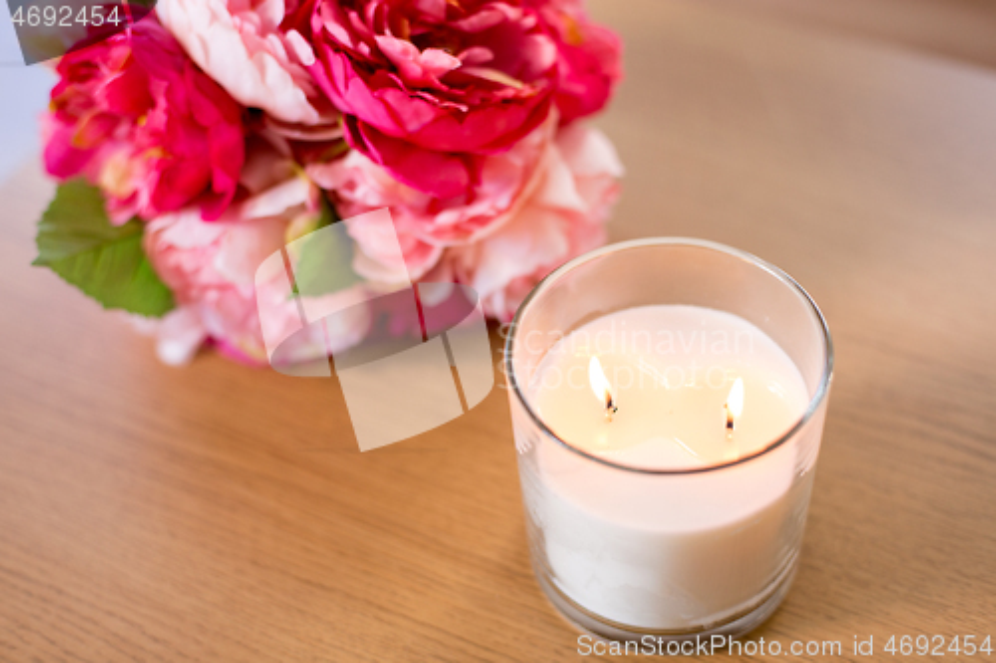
Set the gripper width for the clear glass candle holder seen at (668,514): how wide is it?

Approx. 8.6 cm

How far should the jaws open to grab the candle in glass jar seen at (672,429)?

Approx. 9.4 cm

Which is the far one, the clear glass candle holder seen at (668,514) or the green leaf seen at (98,253)?

The green leaf

Measure the burning wick seen at (602,387) for me, longest side.

Approx. 2.0 cm

Please estimate the real-world length of the pink peony flower seen at (497,220), taking its longest visible dimension.

Approx. 9.1 cm

